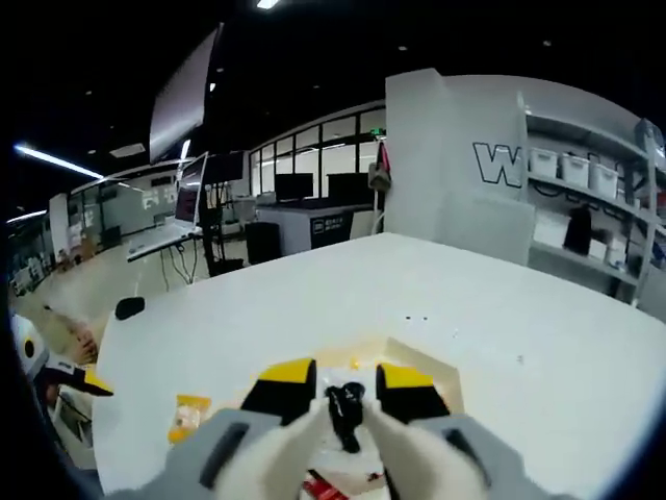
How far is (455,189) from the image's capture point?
2.082 metres

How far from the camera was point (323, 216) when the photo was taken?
2178 millimetres

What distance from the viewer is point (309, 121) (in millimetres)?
3667

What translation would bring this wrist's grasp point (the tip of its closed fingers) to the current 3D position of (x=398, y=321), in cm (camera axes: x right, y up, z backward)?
(8.9, -5.3, -25.8)

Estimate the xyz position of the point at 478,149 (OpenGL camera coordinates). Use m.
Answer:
(1.445, 1.214, -1.792)

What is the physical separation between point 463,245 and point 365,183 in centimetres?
248.3

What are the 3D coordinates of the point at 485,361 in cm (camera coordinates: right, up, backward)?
(22.2, -15.6, -26.3)

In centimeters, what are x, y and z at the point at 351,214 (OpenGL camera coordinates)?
(8.5, 54.0, -240.3)

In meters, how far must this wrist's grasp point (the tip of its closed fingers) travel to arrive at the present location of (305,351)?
0.212

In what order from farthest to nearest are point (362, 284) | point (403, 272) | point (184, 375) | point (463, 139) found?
point (463, 139), point (403, 272), point (362, 284), point (184, 375)

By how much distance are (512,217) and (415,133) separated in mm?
1863

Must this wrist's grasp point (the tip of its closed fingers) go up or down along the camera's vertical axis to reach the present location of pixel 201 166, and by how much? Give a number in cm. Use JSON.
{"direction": "up", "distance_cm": 35.5}

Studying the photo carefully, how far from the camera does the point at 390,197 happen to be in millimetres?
2480

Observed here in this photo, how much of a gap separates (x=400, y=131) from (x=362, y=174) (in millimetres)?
1042

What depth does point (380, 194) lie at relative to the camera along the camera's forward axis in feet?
8.303

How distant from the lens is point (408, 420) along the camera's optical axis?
5.6 cm

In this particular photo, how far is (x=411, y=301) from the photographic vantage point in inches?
17.90

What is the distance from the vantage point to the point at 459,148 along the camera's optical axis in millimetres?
1922

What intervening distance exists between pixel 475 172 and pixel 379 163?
1099mm

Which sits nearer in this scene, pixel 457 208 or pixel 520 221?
pixel 520 221

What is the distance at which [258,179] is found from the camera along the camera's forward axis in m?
5.176

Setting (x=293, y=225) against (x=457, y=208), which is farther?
(x=293, y=225)

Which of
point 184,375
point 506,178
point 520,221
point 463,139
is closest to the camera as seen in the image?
point 184,375

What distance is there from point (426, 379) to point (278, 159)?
567.2 centimetres

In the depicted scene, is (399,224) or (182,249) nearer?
(182,249)

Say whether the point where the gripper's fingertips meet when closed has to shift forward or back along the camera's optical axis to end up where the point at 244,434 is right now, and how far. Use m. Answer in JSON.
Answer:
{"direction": "back", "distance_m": 0.084}

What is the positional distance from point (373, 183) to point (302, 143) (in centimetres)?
278.3
